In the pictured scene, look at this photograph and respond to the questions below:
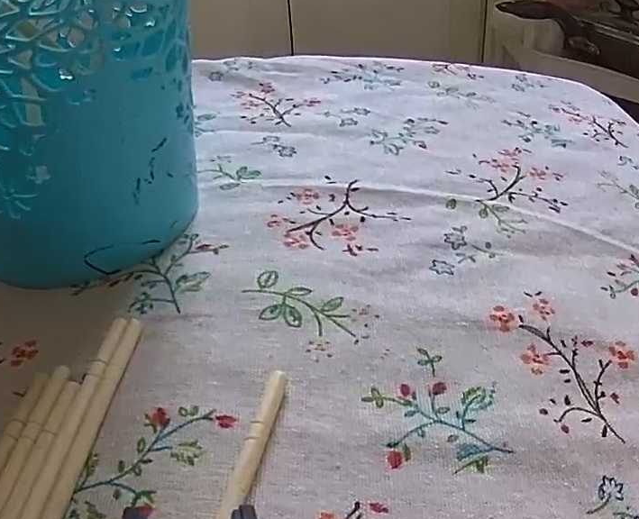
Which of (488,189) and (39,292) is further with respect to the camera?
(488,189)

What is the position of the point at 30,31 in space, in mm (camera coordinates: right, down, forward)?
(-72, -67, 127)

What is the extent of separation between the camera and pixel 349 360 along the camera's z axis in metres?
0.16

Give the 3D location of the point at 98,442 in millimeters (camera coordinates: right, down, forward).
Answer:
(-59, 48, 134)

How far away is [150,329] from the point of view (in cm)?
17.0

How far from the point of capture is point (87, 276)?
18.9cm

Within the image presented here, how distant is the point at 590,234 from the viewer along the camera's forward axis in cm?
22.2

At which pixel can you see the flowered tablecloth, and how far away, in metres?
[507, 294], 0.188 metres

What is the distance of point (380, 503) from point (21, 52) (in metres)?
0.15

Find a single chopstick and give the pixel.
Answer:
(237, 492)

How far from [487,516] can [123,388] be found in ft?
0.35

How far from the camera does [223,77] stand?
34.6cm

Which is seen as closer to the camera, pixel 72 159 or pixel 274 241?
pixel 72 159

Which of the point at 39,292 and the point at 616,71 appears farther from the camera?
the point at 616,71

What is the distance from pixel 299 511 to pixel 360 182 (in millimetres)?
154

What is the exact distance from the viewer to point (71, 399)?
143 millimetres

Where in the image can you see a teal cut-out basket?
(30, 59)

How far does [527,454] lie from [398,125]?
197 mm

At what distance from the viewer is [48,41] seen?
132 millimetres

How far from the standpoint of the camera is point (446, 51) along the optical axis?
100.5cm
